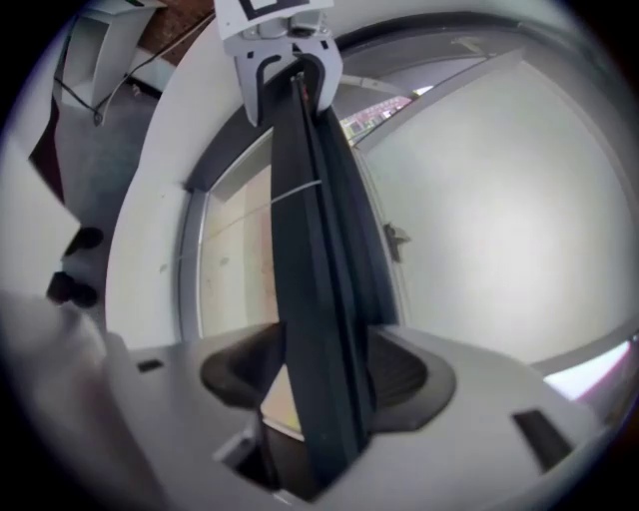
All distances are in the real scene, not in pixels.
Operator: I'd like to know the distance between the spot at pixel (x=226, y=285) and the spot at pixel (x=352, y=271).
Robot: 714 mm
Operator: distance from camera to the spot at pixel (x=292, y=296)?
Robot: 132 mm
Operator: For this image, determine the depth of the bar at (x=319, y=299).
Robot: 112 mm
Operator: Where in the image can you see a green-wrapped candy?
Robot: I can't tell, because I don't see any green-wrapped candy.
